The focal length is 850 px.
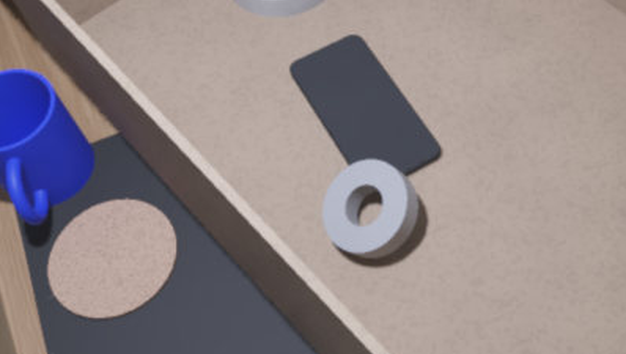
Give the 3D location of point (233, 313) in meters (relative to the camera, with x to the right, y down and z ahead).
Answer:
(-0.057, 0.099, 0.641)

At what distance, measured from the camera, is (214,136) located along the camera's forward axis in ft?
2.350

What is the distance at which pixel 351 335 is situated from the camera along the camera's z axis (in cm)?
45.4

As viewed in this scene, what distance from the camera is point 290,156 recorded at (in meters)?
0.697

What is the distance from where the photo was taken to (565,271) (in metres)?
0.618

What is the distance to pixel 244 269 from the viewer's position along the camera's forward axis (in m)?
0.651

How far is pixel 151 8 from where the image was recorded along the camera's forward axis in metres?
0.795

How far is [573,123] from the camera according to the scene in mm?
677

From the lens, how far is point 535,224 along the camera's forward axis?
0.639 metres

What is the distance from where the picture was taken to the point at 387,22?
75.3cm
